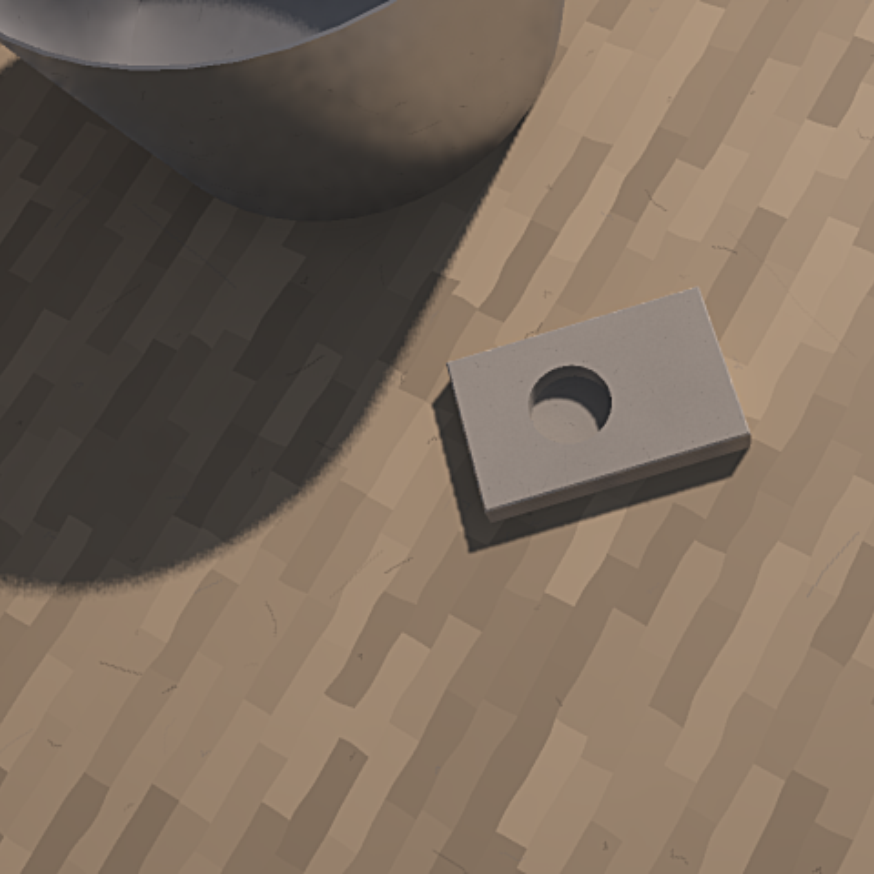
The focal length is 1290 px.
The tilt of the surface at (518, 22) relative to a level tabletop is 78°.
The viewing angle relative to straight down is 24°.
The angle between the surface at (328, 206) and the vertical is 12°.
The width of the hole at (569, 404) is 2.0 centimeters.
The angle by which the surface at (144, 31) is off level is 1°.
